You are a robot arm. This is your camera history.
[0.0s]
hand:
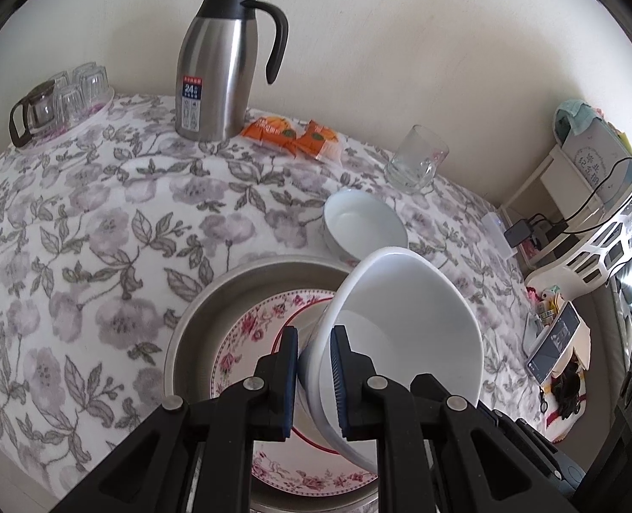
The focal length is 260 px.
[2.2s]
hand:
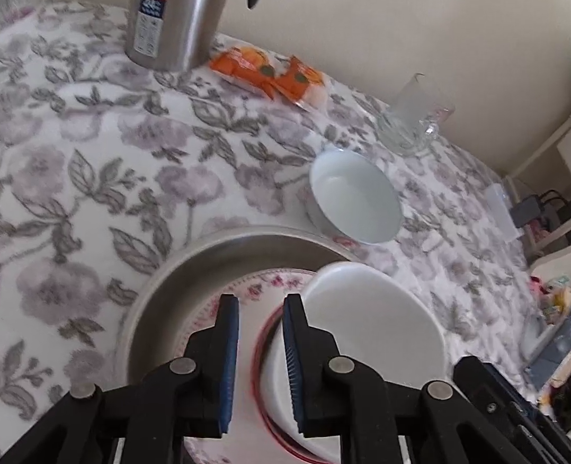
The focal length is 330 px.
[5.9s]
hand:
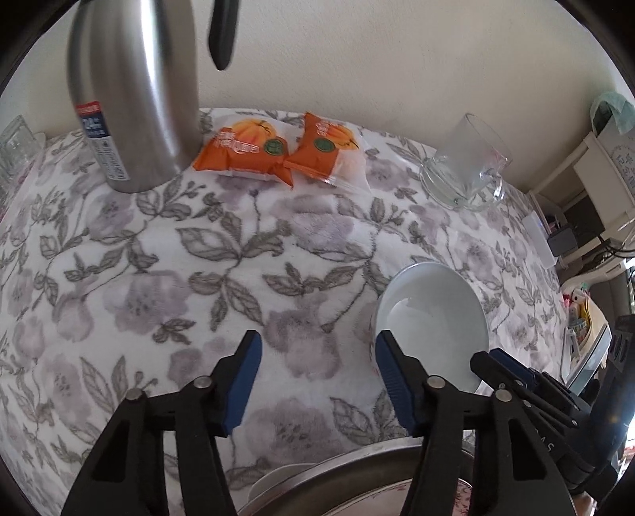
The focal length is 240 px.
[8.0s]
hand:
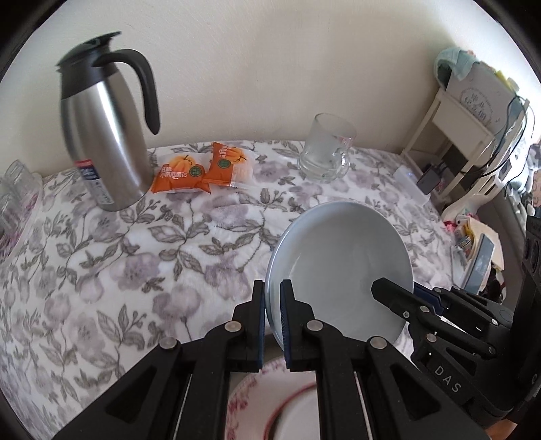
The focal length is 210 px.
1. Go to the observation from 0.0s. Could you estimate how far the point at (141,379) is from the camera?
18.4 cm
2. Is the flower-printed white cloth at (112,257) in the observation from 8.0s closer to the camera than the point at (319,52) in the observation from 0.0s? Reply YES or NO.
YES
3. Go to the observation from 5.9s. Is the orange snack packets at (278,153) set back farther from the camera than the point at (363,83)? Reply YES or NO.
NO
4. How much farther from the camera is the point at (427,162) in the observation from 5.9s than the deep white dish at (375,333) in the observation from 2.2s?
9.3 cm
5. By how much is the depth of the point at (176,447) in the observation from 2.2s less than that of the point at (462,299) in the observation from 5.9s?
12.4 cm
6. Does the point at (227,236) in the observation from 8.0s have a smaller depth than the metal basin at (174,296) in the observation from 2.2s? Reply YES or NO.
NO
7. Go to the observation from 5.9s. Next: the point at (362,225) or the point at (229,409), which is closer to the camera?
the point at (229,409)
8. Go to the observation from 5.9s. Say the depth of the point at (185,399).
6.4 cm
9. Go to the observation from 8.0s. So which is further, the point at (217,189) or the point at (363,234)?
the point at (217,189)
